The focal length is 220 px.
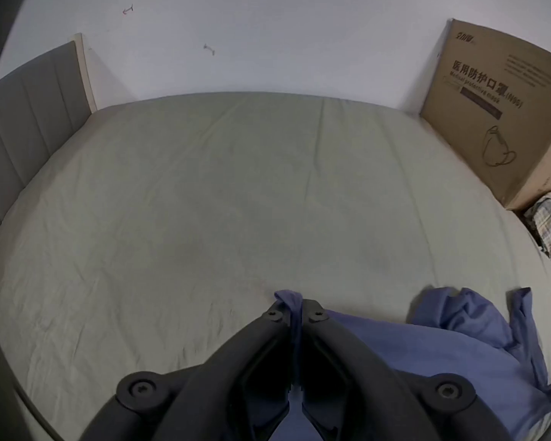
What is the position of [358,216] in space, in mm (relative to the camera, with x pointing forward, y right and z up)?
(335, 134, 5)

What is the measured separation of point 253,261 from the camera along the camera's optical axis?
0.915 ft

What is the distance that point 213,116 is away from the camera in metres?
0.551

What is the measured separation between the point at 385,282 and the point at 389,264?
0.031 m

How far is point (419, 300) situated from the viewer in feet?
0.793

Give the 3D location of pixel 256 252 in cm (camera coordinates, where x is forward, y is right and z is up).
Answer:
(28.7, -2.5, -4.3)

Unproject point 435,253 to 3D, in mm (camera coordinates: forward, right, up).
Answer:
(290, 262, -60)

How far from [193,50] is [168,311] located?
2.689 feet

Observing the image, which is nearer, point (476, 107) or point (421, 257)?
point (421, 257)

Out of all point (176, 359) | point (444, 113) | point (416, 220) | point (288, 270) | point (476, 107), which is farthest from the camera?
point (444, 113)

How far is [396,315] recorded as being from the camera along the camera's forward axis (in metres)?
0.231

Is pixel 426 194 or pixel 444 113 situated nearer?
pixel 426 194

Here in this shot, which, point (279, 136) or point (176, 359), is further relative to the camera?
point (279, 136)

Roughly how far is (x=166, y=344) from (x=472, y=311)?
40.1 centimetres

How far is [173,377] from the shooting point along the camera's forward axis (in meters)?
0.056

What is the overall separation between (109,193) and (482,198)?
0.883 m

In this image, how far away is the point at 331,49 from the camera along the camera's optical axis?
0.597 metres

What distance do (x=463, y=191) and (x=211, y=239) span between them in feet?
1.919

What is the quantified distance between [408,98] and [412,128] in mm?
243

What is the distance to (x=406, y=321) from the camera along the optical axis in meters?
0.225

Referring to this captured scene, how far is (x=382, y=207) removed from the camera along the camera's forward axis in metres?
0.350

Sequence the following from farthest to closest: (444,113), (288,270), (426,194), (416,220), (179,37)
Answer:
1. (444,113)
2. (179,37)
3. (426,194)
4. (416,220)
5. (288,270)

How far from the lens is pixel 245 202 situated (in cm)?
34.5
